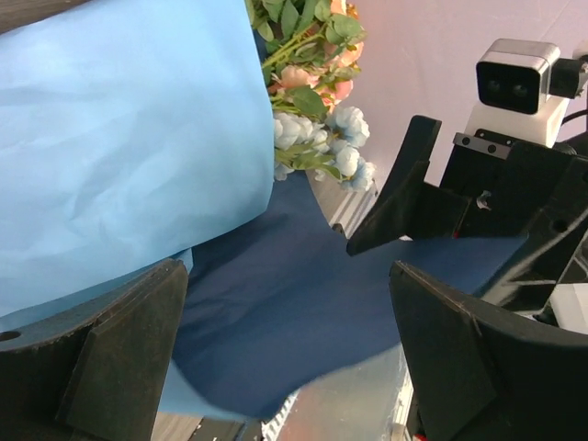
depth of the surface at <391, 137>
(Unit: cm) 71.5 centimeters
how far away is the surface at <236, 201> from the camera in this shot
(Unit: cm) 33.9 centimeters
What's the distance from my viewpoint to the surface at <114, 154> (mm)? 238 millimeters
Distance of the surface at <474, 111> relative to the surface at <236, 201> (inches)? 8.3 inches
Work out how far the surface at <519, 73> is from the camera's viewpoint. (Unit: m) 0.220 meters
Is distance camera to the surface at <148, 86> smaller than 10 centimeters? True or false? false
